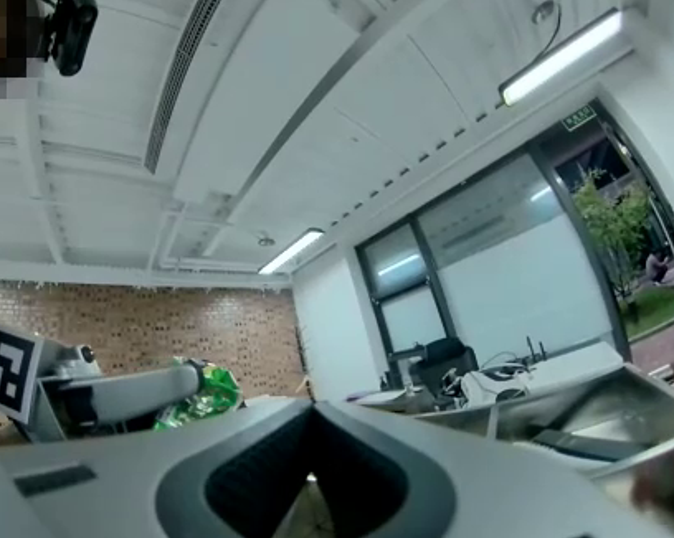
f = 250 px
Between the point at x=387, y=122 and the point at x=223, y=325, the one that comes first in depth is the point at x=387, y=122.
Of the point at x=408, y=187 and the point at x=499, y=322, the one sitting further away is the point at x=408, y=187.
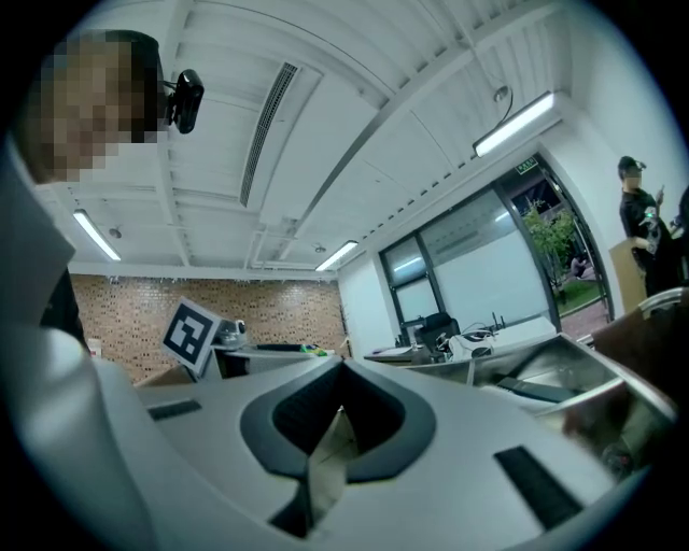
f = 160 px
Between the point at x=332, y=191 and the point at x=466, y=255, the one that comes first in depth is the point at x=332, y=191.
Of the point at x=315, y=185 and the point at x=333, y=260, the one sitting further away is the point at x=333, y=260.
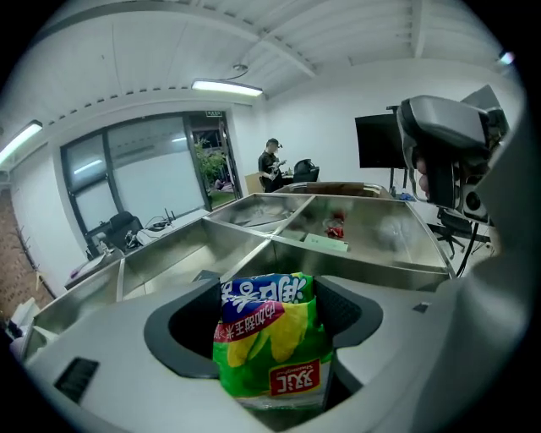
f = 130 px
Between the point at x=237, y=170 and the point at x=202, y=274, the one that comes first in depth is the point at x=202, y=274.
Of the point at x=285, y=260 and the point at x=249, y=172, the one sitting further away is the point at x=249, y=172.
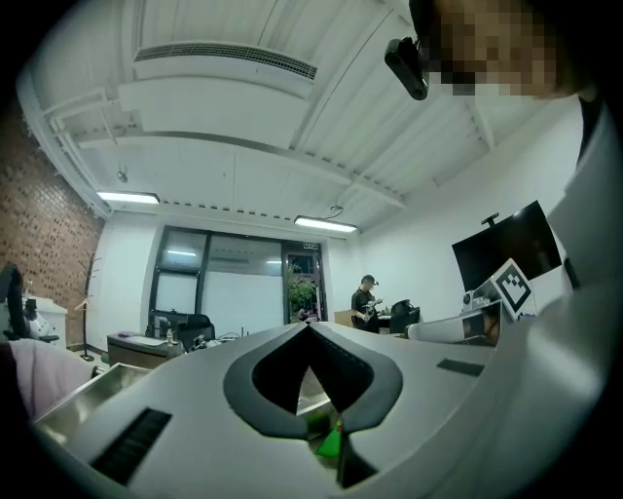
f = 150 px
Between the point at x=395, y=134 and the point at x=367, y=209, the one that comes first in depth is the point at x=395, y=134.
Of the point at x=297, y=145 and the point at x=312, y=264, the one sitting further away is the point at x=312, y=264.
